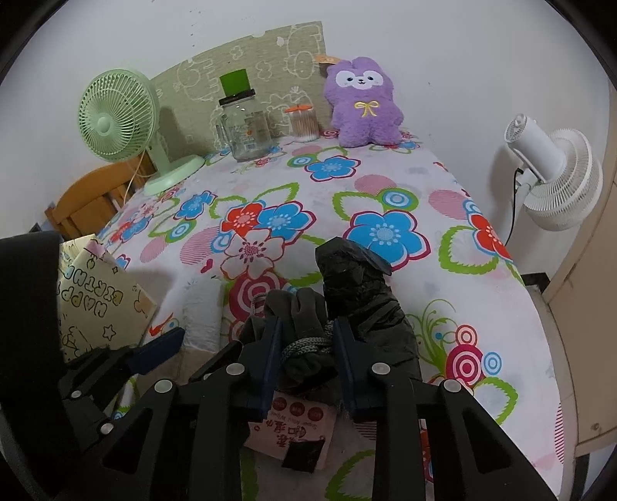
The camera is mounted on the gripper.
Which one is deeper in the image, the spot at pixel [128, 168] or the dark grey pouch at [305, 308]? The spot at pixel [128, 168]
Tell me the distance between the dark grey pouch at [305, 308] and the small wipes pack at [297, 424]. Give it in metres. 0.067 metres
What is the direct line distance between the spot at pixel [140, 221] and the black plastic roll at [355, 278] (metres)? 0.416 metres
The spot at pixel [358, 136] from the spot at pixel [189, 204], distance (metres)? 0.310 metres
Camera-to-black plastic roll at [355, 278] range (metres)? 0.135 metres
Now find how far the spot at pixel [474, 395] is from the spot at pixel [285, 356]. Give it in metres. 0.118 metres
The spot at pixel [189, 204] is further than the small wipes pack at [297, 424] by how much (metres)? 0.239 metres
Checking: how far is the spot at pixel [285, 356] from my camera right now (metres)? 0.108 metres
